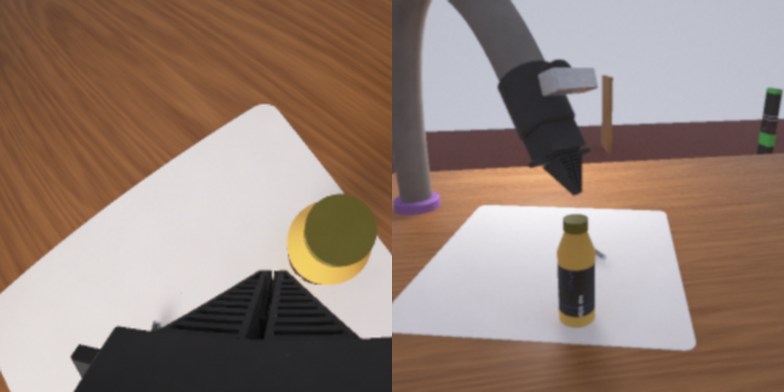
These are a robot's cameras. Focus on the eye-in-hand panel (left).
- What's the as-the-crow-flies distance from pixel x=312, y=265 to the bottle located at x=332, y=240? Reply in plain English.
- The direct distance between pixel x=312, y=265 and the bottle located at x=332, y=240 works out to 2.7 cm.
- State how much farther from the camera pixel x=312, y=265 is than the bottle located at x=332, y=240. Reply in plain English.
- The additional distance from the camera to pixel x=312, y=265, beyond the bottle located at x=332, y=240, is 2.3 cm.
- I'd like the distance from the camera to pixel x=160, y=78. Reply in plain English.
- The distance between the camera and pixel x=160, y=78 comes out to 33.2 cm.
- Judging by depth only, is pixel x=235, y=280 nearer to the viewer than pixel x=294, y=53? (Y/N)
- Y
